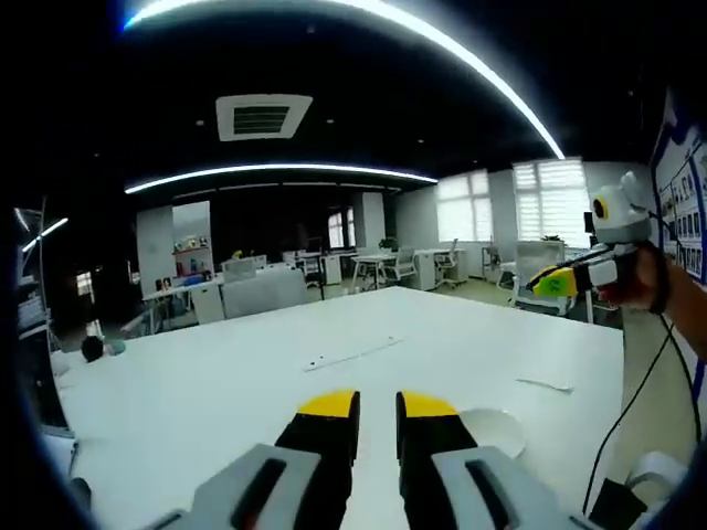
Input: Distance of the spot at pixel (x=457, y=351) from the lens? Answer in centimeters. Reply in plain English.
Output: Close to 52.7 cm.
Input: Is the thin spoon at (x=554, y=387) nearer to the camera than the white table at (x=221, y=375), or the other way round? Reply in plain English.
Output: It's the thin spoon.
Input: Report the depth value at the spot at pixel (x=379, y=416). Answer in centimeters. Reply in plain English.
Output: Looks like 33.6 cm.
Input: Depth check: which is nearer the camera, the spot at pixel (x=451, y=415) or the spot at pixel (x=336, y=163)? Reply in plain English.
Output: The spot at pixel (x=451, y=415), by the look of it.
